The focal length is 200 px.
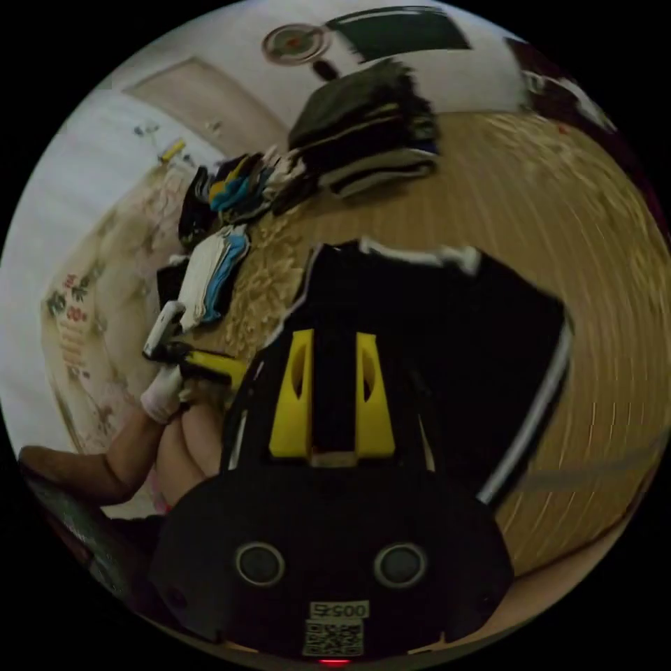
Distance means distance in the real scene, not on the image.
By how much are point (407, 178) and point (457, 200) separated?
0.184 m

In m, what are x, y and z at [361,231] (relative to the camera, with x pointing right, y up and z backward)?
(0.078, 0.288, -0.463)

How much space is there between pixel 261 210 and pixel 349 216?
59.3 centimetres

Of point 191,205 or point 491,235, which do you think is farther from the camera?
point 191,205

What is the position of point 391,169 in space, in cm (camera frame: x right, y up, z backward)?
(16.7, 47.5, -40.2)

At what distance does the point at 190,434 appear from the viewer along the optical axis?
41.8cm

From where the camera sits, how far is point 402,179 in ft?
1.445

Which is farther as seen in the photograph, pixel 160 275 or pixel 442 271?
pixel 160 275

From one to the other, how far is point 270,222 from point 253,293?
15.49 inches

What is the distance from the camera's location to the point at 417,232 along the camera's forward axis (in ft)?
1.233

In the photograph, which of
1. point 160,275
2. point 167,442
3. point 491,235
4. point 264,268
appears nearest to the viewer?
point 491,235

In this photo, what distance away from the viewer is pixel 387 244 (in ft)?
1.338

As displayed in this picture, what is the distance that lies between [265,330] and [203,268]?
19.55 inches

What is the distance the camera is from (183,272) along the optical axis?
3.317 feet

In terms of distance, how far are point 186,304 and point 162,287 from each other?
622mm

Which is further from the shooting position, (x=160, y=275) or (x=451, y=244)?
(x=160, y=275)

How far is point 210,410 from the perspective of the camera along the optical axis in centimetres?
48.0

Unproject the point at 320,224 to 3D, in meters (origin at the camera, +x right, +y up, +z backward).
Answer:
(-0.033, 0.377, -0.566)

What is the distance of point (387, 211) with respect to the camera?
1.434 feet

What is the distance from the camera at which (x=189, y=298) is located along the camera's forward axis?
729 mm

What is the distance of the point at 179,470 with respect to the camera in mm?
367

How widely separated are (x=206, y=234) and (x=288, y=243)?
0.782m

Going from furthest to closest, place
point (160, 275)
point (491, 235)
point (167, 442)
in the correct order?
point (160, 275)
point (167, 442)
point (491, 235)
